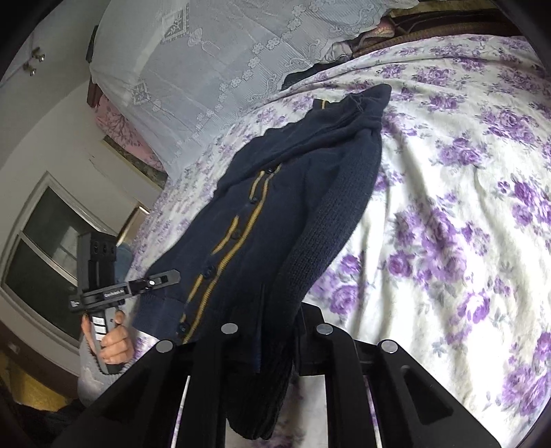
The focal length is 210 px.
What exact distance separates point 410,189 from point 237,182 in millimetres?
263

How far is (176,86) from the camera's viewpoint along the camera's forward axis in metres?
0.70

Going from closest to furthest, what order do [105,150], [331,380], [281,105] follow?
1. [331,380]
2. [281,105]
3. [105,150]

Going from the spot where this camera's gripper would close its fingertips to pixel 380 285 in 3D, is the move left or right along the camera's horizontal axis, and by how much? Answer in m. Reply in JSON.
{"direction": "right", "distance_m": 0.063}

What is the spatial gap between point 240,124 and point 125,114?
2.901 ft

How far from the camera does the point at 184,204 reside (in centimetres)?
52.6

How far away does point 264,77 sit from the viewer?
0.63 m

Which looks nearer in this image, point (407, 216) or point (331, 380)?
point (331, 380)

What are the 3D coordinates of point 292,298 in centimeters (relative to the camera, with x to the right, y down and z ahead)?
(0.9, 3.7, 11.7)

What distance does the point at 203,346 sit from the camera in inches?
2.66

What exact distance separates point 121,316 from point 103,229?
164.2 cm

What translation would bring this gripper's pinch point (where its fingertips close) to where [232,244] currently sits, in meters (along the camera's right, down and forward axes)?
(-0.048, -0.026, 0.092)

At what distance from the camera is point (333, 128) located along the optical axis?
0.768 ft

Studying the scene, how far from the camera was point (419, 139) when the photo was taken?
14.8 centimetres

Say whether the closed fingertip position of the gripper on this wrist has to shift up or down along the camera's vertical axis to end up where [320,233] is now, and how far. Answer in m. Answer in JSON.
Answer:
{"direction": "up", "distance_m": 0.037}

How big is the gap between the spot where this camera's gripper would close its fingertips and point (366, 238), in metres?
0.07

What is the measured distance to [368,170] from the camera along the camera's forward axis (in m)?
0.15

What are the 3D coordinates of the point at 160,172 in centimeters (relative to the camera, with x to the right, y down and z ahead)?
(-105.2, -55.7, 164.2)

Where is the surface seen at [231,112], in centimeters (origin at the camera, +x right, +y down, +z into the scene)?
(-20.0, -53.3, 79.6)

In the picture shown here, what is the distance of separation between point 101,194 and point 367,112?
1.93m

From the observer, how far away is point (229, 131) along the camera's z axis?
0.68 metres

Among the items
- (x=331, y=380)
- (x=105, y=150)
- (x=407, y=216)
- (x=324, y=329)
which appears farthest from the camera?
(x=105, y=150)

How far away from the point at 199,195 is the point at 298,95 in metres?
0.36

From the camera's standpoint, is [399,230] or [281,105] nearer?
[399,230]

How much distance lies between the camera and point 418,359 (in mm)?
73

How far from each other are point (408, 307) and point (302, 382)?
7.6cm

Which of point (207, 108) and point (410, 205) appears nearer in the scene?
point (410, 205)
